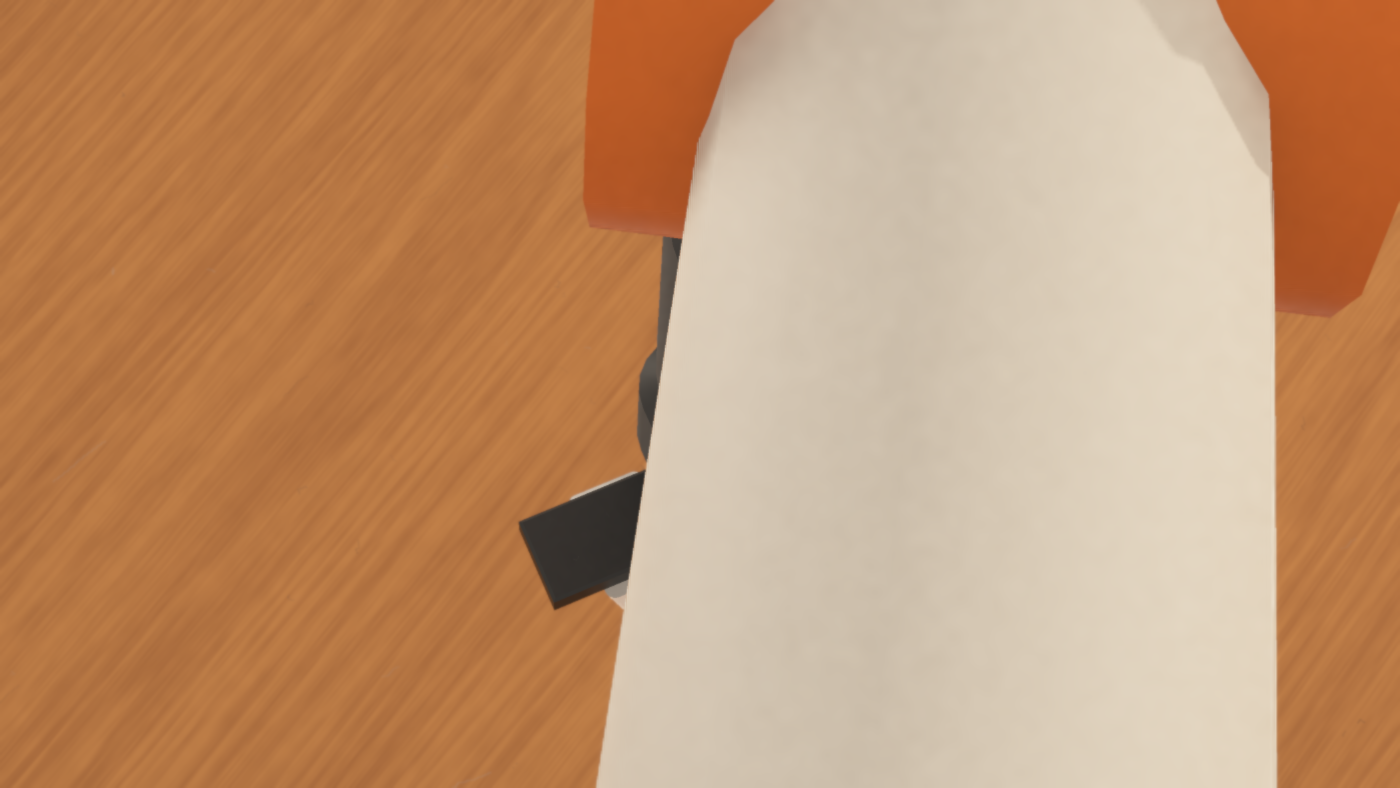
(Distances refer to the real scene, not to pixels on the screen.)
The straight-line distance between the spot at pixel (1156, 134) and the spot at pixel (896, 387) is 0.039m.
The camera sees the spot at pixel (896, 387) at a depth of 0.242m.
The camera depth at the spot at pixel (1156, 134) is 0.264m.
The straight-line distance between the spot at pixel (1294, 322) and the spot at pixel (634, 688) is 1.455m.
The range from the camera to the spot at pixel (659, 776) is 0.231m.
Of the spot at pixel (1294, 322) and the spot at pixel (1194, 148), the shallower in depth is the spot at pixel (1194, 148).
